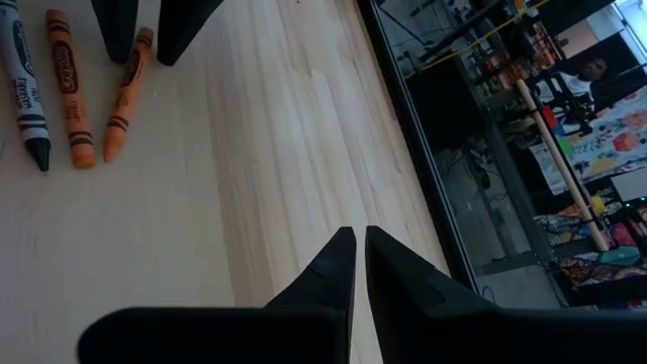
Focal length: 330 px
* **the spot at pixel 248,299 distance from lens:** 0.181 metres
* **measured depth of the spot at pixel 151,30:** 0.200 metres
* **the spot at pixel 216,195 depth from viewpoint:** 0.192 metres
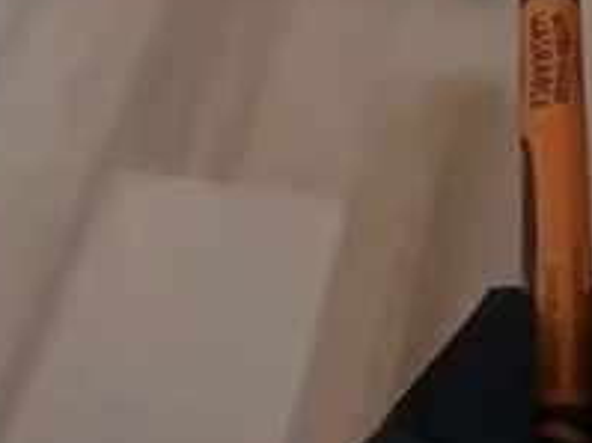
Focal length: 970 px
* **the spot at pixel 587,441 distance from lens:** 0.089 metres
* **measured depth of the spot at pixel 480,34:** 0.168 metres
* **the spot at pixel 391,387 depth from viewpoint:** 0.142 metres
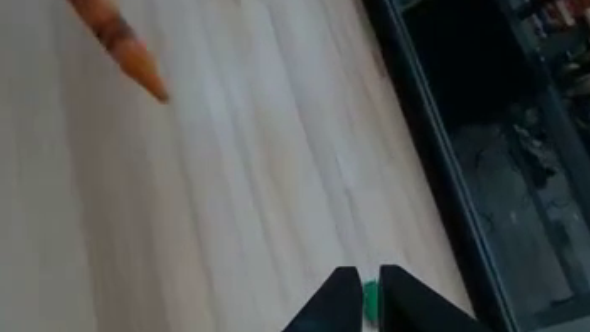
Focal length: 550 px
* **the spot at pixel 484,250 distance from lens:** 0.388 metres
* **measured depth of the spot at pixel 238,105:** 0.280 metres
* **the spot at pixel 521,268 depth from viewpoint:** 2.478 metres
